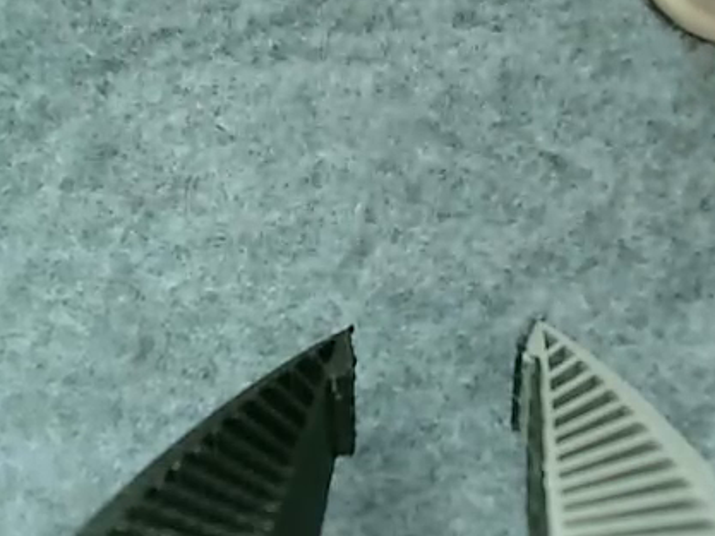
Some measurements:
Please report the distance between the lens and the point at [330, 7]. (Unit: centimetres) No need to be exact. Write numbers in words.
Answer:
thirteen centimetres
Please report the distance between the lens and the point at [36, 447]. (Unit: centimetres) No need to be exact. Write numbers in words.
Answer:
fourteen centimetres
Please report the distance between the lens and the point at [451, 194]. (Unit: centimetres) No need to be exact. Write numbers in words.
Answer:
thirteen centimetres
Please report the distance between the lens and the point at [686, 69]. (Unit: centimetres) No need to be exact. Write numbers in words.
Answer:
twelve centimetres
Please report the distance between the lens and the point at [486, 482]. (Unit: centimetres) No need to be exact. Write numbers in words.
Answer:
twelve centimetres
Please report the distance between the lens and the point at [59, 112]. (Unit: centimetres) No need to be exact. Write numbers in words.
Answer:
fourteen centimetres
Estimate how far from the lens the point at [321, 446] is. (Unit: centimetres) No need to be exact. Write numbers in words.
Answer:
eleven centimetres
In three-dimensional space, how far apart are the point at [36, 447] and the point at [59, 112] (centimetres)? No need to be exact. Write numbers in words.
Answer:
six centimetres
